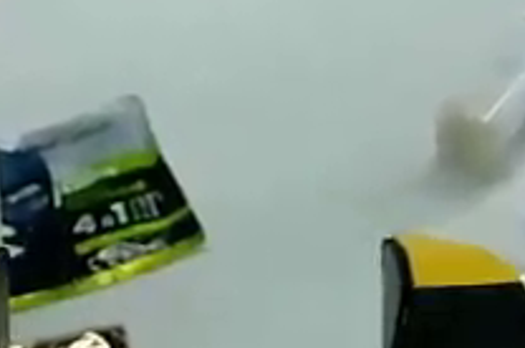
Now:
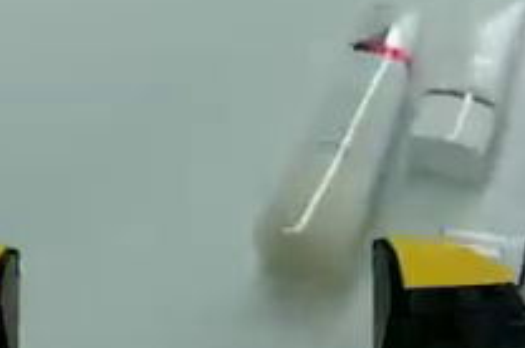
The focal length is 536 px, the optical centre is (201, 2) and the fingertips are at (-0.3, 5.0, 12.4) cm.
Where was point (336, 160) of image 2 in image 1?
[514, 84]
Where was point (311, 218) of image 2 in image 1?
[494, 115]
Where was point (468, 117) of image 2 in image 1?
out of view
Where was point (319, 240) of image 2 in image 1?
[487, 135]
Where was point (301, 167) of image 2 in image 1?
[483, 80]
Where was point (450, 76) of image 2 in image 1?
out of view
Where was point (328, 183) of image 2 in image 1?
[507, 97]
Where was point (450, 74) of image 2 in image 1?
out of view
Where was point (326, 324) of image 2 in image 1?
[479, 196]
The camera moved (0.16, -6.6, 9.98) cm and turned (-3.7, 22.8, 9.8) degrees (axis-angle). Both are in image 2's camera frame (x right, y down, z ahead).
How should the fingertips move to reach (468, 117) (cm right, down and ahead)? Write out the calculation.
Same point in image 1: out of view, so can't triangulate
Estimated depth ≈ 23.4 cm
Right of the camera ≈ 13.0 cm
Down from the camera ≈ 5.6 cm
Offset = (right, down, depth) − fingertips = (13.0, 5.6, 23.4) − (-0.3, 5.0, 12.4) = (13.3, 0.6, 11.0) cm
Would the fingertips close on that exact spot? no
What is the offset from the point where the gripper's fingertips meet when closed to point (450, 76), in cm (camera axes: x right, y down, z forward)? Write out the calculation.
Same point in image 1: out of view, so can't triangulate
Estimated depth ≈ 26.2 cm
Right of the camera ≈ 13.3 cm
Down from the camera ≈ 4.0 cm
Offset = (right, down, depth) − fingertips = (13.3, 4.0, 26.2) − (-0.3, 5.0, 12.4) = (13.6, -1.0, 13.8) cm
Would the fingertips close on that exact spot? no
